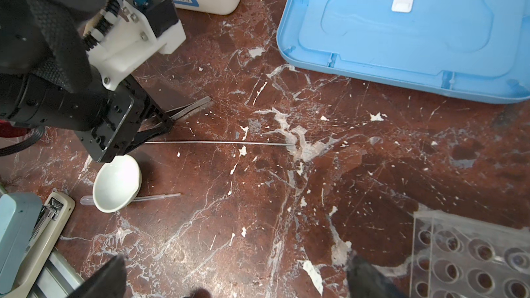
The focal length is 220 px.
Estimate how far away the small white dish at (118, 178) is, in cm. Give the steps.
True size ≈ 6.6 cm
Opposite edges: (93, 200), (139, 168)
Apparent size = √((139 − 93)² + (200 − 168)²) = 56 px
Distance from the camera = focal length × true size / apparent size = 220 × 6.6 / 56 = 25.9 cm
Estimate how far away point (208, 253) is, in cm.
23.6
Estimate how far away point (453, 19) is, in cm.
22.5
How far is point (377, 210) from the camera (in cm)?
20.5
